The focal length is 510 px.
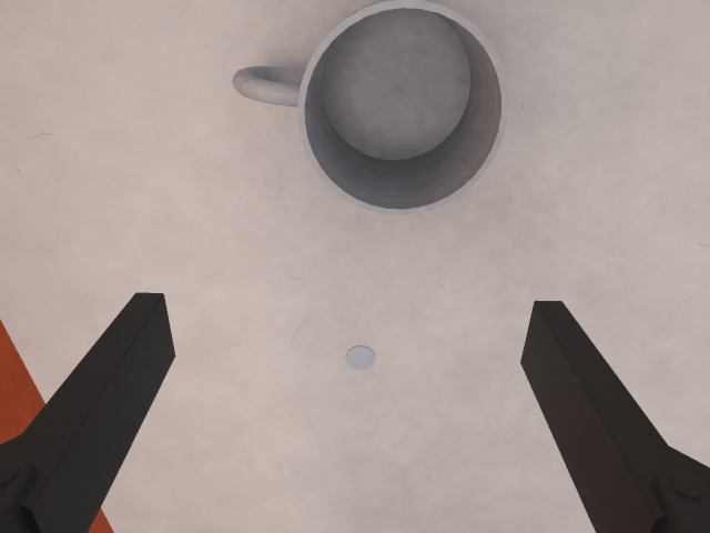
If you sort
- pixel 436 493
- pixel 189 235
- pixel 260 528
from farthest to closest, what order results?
pixel 260 528, pixel 436 493, pixel 189 235

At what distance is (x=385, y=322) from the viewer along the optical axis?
374 millimetres

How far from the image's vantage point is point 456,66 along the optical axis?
28.4 cm

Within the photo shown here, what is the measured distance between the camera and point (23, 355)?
0.401 meters

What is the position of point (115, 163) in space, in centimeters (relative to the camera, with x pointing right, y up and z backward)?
(-15.3, 6.5, -32.3)

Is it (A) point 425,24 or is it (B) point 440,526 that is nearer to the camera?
(A) point 425,24

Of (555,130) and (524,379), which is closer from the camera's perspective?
(555,130)

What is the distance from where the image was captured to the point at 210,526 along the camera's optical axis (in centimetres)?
49.6

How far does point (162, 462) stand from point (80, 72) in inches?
12.98

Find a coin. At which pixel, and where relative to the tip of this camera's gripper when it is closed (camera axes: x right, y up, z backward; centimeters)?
[361,358], offset (0.6, -5.3, -25.1)

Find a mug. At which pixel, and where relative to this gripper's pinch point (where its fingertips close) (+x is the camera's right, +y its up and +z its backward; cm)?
[395, 106], offset (2.5, 11.1, -15.9)

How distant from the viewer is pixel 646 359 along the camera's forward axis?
381 mm

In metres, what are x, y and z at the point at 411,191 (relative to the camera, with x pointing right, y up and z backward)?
(0.029, 0.038, -0.260)

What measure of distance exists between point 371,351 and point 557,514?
0.256 m

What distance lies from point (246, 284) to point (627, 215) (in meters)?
0.260

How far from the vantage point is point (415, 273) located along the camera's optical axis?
13.91 inches

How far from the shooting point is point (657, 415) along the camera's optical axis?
1.337 ft

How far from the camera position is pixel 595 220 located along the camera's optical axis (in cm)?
33.0

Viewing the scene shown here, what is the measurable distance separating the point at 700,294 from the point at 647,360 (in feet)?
0.203
